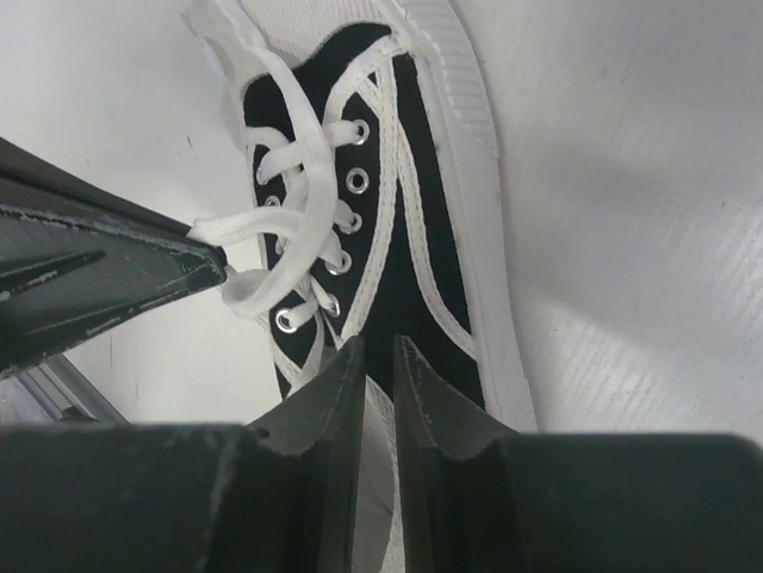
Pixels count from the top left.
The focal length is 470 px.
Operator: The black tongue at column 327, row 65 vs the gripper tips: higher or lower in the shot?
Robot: higher
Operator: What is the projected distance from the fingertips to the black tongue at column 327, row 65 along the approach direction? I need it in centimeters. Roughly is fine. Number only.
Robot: 8
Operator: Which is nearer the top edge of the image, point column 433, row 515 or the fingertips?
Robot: the fingertips
